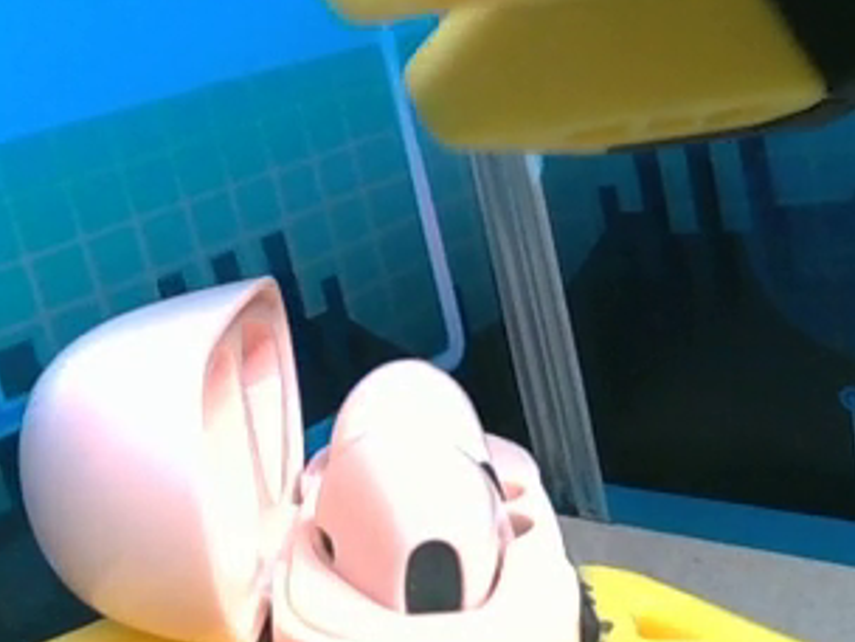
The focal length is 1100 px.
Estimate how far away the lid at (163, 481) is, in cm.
7.6
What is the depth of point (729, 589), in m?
0.735
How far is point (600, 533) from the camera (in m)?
0.850
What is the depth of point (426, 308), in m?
0.853
